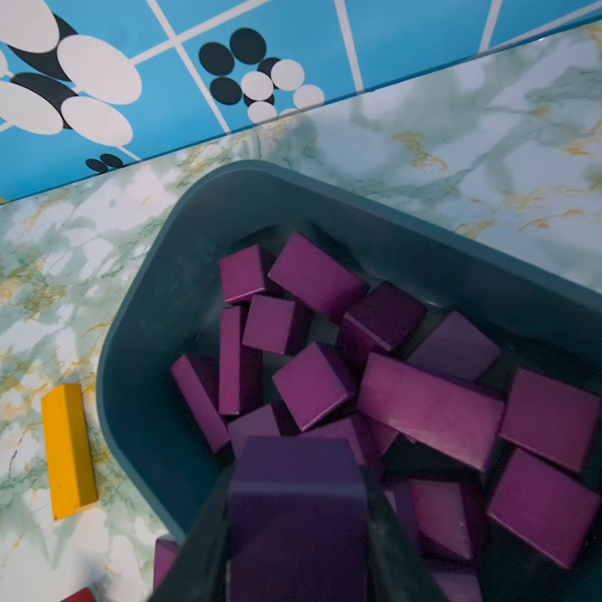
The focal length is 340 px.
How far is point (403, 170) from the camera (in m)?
0.219
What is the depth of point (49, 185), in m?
0.379
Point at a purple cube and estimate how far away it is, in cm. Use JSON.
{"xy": [542, 504], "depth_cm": 13.2}
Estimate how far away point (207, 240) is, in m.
0.213
